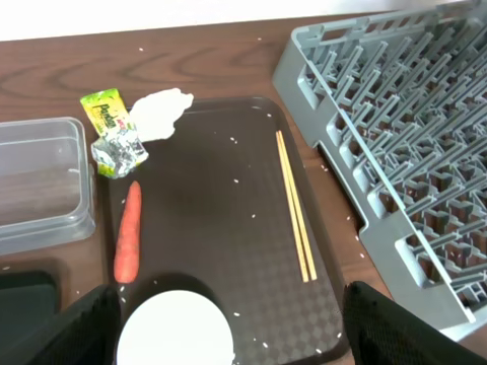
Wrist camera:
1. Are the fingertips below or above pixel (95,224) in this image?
The fingertips appear below pixel (95,224) in the image.
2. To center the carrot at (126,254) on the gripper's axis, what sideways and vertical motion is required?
The in-plane displacement from the gripper axis to the carrot at (126,254) amounts to 12.7 centimeters to the left and 18.0 centimeters down.
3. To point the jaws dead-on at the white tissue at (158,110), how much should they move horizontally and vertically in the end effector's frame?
The in-plane displacement from the gripper axis to the white tissue at (158,110) amounts to 11.1 centimeters to the left and 4.9 centimeters down.
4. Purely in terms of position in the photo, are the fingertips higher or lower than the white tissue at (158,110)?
The fingertips are lower in the photo.
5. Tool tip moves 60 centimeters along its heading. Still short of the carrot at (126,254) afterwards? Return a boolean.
False
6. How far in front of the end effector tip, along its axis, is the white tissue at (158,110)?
The remaining forward travel before the fingers are even with the white tissue at (158,110) is 42.8 centimeters.
